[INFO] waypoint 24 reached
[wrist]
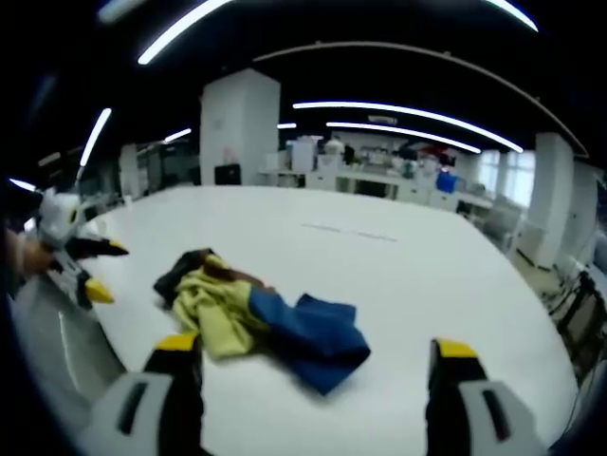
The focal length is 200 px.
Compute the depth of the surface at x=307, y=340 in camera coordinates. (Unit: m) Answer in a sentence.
The depth is 0.18 metres.
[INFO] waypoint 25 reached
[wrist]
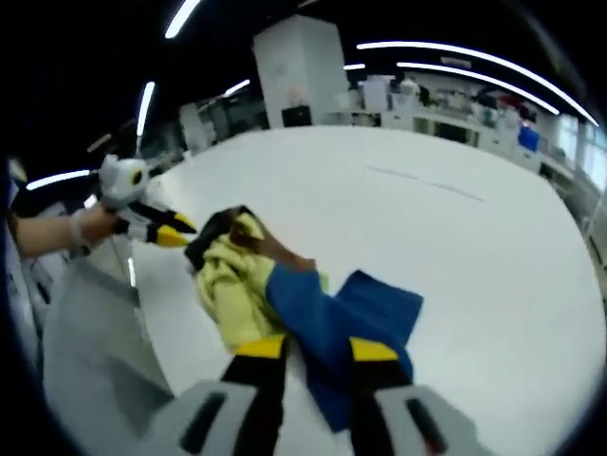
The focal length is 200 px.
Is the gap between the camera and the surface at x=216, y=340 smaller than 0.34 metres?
Yes.
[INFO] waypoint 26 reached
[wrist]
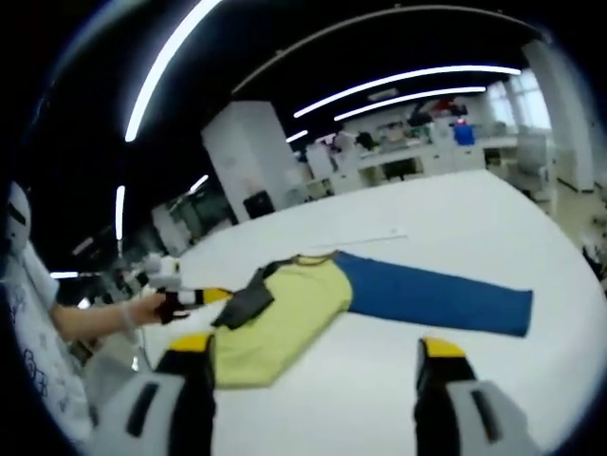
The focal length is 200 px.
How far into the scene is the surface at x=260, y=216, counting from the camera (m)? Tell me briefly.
Looks like 2.91 metres.
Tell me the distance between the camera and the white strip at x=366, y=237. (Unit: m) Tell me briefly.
Somewhere near 0.55 metres.
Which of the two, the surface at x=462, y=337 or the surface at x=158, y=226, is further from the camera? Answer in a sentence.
The surface at x=158, y=226, it's more distant.
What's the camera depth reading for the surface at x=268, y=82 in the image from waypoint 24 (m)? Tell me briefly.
About 2.50 metres.
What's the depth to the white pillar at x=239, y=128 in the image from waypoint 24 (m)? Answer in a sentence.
It's about 2.39 metres away.
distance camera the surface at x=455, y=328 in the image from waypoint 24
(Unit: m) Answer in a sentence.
That's 0.23 metres.
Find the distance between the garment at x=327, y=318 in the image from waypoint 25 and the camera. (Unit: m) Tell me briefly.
Depth: 0.15 metres.
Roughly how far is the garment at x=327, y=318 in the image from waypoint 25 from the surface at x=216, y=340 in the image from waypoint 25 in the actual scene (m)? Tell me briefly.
Estimated: 0.13 metres.
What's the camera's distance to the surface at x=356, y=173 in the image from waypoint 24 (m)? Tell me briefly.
About 2.59 metres.
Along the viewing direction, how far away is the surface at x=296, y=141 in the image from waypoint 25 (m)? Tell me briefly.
Looks like 0.85 metres.
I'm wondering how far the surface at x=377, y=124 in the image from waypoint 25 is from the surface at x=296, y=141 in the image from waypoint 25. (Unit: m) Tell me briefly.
Looks like 2.55 metres.
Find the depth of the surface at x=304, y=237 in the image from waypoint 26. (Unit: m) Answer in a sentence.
The camera is 0.74 metres from the surface at x=304, y=237 in the image from waypoint 26.
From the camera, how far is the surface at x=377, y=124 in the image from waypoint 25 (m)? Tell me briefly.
Looks like 2.65 metres.
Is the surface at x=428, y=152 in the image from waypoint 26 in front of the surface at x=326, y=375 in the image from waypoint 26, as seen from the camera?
No.
